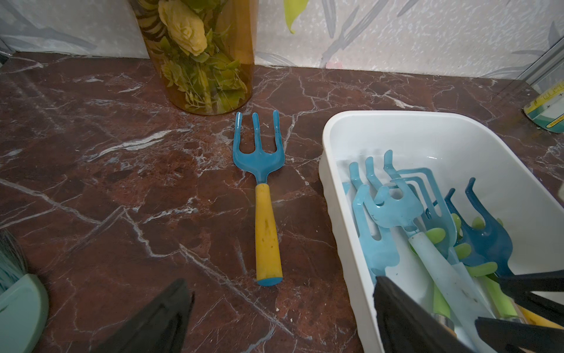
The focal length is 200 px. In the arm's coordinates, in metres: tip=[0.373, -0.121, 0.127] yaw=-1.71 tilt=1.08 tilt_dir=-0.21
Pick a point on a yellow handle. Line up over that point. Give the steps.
Yellow handle: at (265, 214)
Spot straight below the gripper: (264, 304)
Offset right in the image ≈ -0.004 m
Offset up in the image ≈ 0.077 m
Image right, in the arm's axes = (cos(yaw), sin(yaw)) = (cos(-1.71), sin(-1.71)) = (-0.139, -0.990)
Image up, in the arm's axes = (-sin(yaw), cos(yaw)) = (0.990, -0.139)
Move = offset right × image right + offset up × image up = -0.004 × (-0.139, -0.990) + 0.077 × (0.990, -0.139) = (0.077, -0.007) m
Goal = tip + move = (0.373, -0.121) + (0.077, -0.007) = (0.450, -0.128) m
Distance to move = √(0.077² + (-0.007)²) = 0.077 m
Lined up to begin with (within 0.02 m)? 0.077 ≥ 0.02, so no
